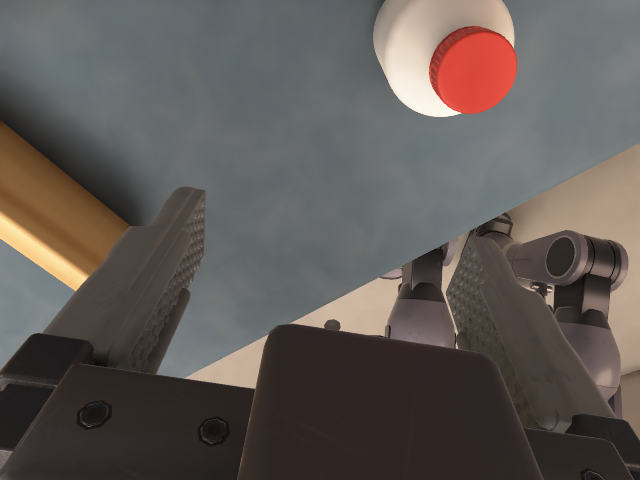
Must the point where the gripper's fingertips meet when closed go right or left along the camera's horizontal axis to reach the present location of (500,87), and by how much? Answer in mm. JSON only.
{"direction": "right", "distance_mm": 64}

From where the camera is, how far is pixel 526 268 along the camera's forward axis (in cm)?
93.1

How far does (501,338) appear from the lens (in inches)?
4.50

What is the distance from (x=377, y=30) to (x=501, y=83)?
10.8 centimetres

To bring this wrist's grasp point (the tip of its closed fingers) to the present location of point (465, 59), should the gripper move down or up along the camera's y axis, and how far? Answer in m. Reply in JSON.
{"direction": "up", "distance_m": 0.068}

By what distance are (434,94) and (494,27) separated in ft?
0.114

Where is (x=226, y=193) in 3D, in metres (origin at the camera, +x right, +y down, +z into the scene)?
(-0.074, -0.037, 0.335)

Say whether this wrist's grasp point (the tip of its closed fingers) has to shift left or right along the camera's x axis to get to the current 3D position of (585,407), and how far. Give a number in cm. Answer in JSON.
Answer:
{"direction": "right", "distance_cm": 5.3}

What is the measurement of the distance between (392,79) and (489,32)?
58 millimetres

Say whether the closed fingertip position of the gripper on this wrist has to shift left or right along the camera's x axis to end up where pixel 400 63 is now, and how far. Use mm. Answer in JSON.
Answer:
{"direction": "right", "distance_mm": 32}

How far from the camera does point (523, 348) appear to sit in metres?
0.108

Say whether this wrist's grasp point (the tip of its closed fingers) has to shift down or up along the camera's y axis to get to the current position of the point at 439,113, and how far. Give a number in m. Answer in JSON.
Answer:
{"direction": "up", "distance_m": 0.064}

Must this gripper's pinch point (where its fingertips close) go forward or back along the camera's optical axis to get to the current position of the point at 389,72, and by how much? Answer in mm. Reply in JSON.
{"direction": "forward", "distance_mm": 45}

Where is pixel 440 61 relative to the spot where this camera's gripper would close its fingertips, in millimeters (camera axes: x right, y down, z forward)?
(40, -68, 0)

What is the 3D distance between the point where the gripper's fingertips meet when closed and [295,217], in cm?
18.9

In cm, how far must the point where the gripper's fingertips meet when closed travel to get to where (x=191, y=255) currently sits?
5.1

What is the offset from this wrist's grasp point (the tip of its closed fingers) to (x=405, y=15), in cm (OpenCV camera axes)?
(3.3, -10.1, 3.1)

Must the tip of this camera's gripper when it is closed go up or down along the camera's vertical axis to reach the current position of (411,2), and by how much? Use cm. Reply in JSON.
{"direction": "up", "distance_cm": 10.7}

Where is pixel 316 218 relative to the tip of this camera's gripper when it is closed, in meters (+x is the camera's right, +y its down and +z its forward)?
(-0.008, -0.019, 0.186)

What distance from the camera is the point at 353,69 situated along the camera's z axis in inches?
11.13
